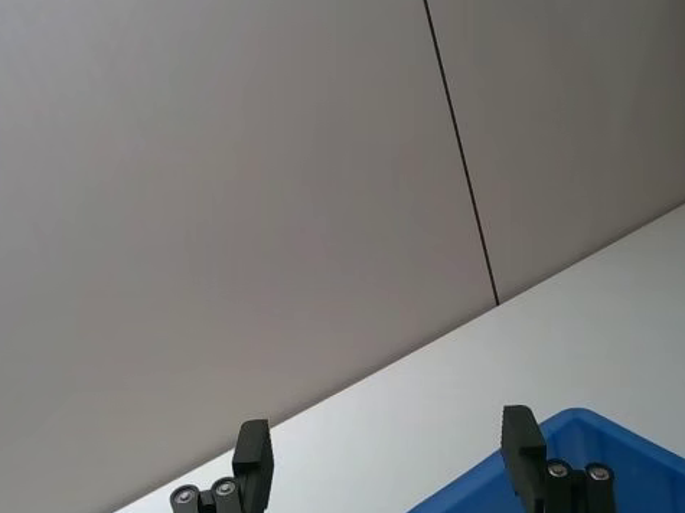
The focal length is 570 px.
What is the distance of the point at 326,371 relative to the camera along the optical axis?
0.567 metres

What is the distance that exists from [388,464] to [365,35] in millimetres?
380

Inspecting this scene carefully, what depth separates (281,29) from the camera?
1.622ft

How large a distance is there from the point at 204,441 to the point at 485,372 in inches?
10.47

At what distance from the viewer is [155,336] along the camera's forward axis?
48.5cm

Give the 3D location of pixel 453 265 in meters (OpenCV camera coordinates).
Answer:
(0.120, 0.010, 0.612)

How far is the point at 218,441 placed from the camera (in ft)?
1.726

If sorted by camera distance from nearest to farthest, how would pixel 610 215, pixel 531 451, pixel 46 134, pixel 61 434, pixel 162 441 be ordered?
pixel 531 451, pixel 46 134, pixel 61 434, pixel 162 441, pixel 610 215

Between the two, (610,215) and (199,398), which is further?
(610,215)

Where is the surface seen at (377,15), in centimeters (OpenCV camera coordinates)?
(3.3, -22.8, 52.8)

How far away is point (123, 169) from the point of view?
46.0 cm

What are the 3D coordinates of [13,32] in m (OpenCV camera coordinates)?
(-0.241, -0.165, 0.415)

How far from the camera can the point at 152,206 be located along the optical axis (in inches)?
18.55

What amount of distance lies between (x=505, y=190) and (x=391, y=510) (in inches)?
14.31

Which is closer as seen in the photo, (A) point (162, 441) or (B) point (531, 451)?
(B) point (531, 451)

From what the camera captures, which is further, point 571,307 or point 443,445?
point 571,307

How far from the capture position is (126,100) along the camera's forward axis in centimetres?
45.3

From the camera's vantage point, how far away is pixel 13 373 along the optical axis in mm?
441

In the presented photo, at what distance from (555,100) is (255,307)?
0.406 metres

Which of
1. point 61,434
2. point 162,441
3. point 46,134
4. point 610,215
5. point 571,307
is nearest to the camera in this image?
point 46,134

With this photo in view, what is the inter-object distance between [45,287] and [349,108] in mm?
301

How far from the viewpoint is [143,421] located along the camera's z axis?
492mm

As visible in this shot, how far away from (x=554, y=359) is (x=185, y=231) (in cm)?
35.0
